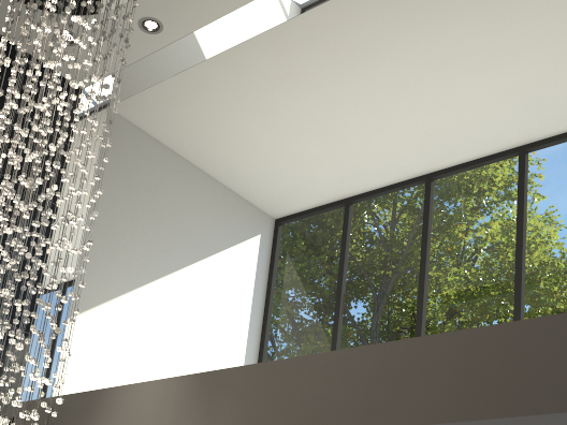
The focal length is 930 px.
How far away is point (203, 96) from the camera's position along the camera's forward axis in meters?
7.90

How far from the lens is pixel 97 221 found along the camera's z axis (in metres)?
7.72

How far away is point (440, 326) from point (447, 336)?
2958 mm

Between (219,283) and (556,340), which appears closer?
(556,340)

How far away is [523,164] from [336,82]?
1.74 metres

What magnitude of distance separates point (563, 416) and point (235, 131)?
15.1 feet

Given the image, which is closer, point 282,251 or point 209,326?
point 209,326

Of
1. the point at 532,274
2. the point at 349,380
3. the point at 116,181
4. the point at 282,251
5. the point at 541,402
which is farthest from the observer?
the point at 282,251

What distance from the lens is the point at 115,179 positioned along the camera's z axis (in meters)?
8.01

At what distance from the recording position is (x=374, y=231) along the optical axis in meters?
8.77

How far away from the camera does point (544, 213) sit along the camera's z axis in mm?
7713

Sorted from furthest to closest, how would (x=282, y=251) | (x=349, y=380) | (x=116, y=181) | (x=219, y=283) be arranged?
1. (x=282, y=251)
2. (x=219, y=283)
3. (x=116, y=181)
4. (x=349, y=380)

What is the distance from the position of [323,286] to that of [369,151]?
134 cm

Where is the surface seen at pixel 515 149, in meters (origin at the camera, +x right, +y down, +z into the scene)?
(1.92, -0.49, 8.15)

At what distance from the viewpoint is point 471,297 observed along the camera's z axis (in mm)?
7767

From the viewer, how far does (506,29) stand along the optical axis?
691cm

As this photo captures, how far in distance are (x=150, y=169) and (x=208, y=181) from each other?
0.76 m

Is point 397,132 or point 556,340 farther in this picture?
point 397,132

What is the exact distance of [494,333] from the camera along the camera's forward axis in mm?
4751

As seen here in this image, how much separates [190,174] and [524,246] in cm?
306

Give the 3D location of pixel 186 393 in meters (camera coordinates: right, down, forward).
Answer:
(-0.63, 1.18, 5.97)

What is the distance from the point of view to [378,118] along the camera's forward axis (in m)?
7.97

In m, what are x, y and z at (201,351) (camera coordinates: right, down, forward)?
(-0.74, 1.26, 8.33)
